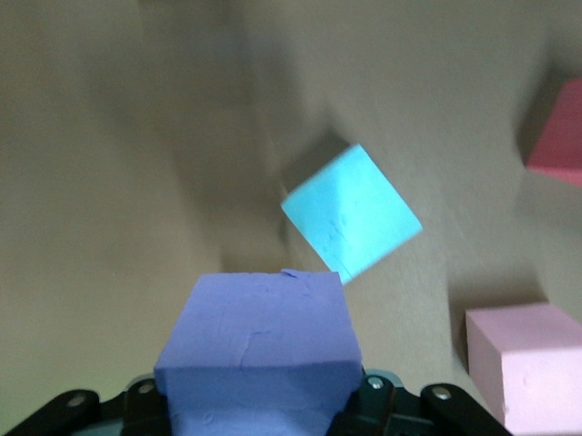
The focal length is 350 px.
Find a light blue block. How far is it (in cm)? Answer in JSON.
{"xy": [348, 211], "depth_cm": 20.6}
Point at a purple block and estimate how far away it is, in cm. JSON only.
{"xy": [259, 344], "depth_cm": 11.5}
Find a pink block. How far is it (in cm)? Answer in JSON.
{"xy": [524, 347], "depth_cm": 22.1}
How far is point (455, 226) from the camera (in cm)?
26.0
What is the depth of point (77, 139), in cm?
27.0
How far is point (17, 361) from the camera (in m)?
0.316
